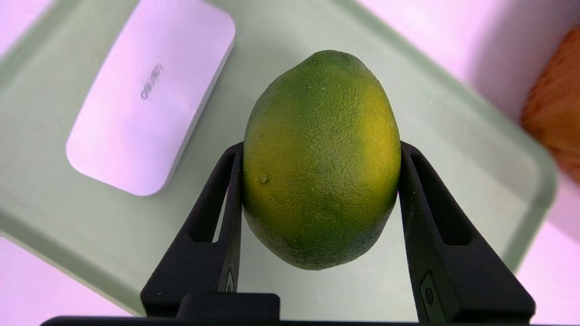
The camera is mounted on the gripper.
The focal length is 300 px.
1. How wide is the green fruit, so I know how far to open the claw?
0.058 m
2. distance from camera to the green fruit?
0.094 m
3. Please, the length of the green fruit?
0.082 m
